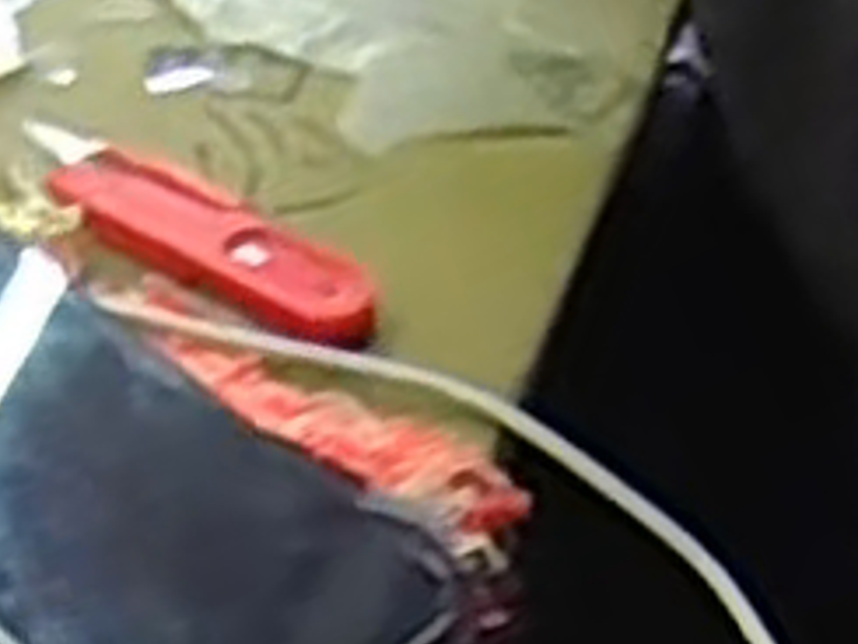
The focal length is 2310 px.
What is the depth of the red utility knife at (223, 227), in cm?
52.4
